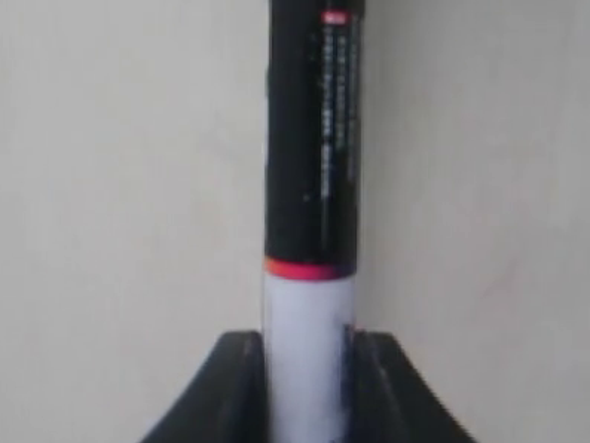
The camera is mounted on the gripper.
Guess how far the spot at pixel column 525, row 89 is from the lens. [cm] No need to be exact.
From where the picture was taken, the spot at pixel column 525, row 89 is about 12 centimeters away.
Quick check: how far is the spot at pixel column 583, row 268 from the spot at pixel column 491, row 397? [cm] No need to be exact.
The straight-line distance between the spot at pixel column 583, row 268 and the spot at pixel column 491, row 397 is 3 centimeters.
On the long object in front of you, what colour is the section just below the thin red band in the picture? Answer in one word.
White
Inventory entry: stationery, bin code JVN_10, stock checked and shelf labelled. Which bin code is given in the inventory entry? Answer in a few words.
Bin code JVN_10
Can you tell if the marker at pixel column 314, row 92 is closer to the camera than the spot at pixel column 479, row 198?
Yes.
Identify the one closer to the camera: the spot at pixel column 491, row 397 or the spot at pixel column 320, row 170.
In this photo, of the spot at pixel column 491, row 397 and the spot at pixel column 320, row 170, the one closer to the camera is the spot at pixel column 320, row 170.
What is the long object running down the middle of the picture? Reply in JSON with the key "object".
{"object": "marker"}
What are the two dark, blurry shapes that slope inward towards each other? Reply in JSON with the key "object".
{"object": "gripper fingers"}
